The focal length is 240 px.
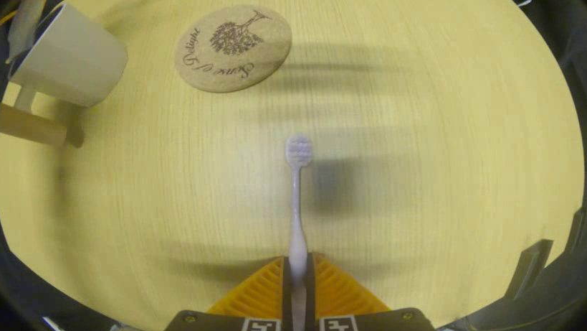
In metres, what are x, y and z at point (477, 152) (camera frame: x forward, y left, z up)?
(0.158, -0.158, 0.015)

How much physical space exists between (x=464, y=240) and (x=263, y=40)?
25.7cm

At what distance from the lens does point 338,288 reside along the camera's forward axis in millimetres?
99

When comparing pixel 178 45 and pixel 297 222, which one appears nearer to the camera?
pixel 297 222

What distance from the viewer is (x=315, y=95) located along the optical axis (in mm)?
167

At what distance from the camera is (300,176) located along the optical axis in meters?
0.162

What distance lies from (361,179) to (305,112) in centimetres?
6.7

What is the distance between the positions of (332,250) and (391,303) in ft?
0.268

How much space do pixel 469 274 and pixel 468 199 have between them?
0.276 ft

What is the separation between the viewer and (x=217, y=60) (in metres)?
0.173

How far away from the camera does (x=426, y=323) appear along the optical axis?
2.25 inches

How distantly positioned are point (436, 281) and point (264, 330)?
0.549 feet

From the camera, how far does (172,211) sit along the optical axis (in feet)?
0.533

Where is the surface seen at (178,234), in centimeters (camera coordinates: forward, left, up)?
(16.1, 8.9, -6.0)

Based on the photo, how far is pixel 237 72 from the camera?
0.171 meters

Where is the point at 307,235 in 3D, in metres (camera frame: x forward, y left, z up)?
(0.159, -0.010, -0.055)

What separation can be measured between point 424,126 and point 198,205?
185 mm

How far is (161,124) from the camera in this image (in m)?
0.169

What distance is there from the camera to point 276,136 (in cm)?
16.6
